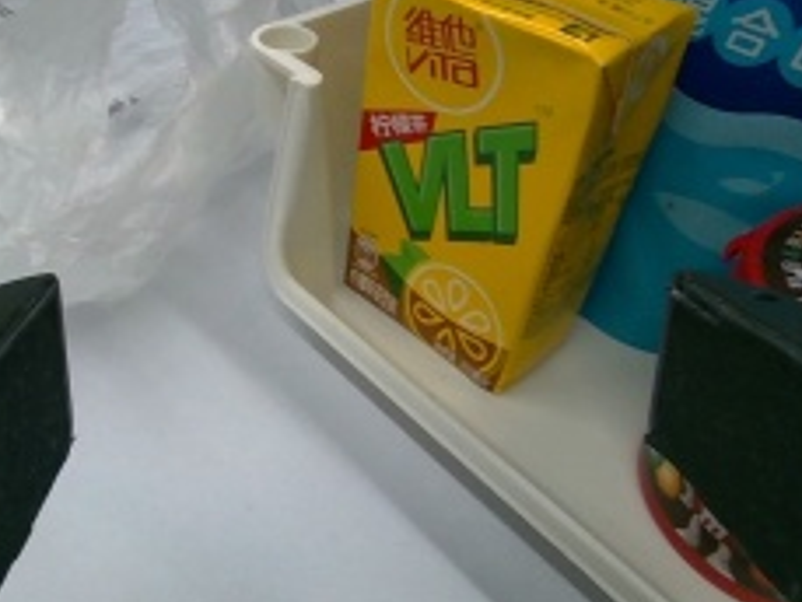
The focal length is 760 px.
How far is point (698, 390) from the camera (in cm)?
8.9
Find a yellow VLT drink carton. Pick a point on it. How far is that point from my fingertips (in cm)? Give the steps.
Where the fingertips would meet: at (353, 304), depth: about 11.2 cm
Yellow VLT drink carton: at (523, 50), depth: about 16.6 cm
Ahead = object depth - fingertip depth = 16.6 - 11.2 = 5.4 cm
Right of the fingertips: about 4.1 cm
Down from the fingertips: about -5.2 cm
Total distance = sqrt(ahead^2 + right^2 + down^2) = sqrt(5.4^2 + 4.1^2 + (-5.2)^2) = 8.5 cm
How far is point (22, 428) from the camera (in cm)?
8.3
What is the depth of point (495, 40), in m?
0.170
